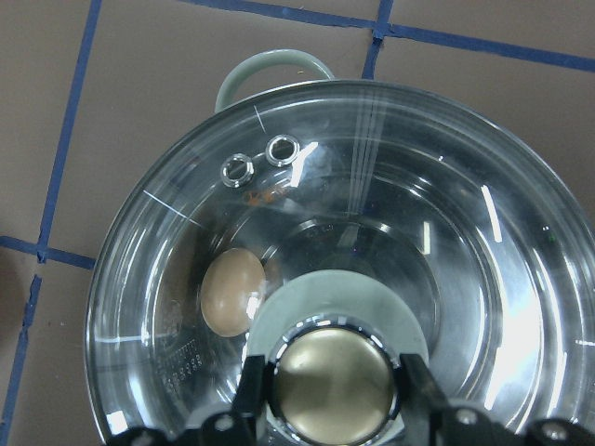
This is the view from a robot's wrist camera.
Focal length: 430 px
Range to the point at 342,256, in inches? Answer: About 11.9 in.
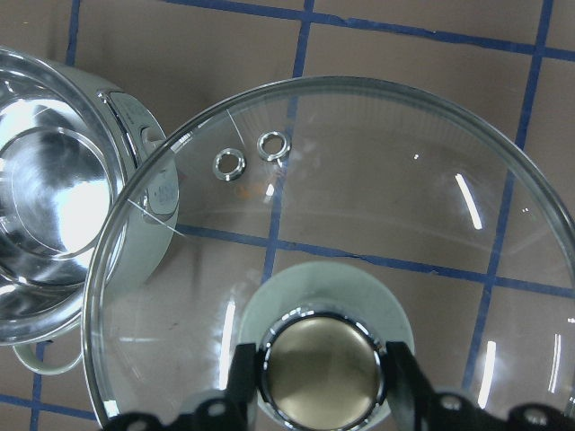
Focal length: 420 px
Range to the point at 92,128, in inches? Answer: About 12.8 in.
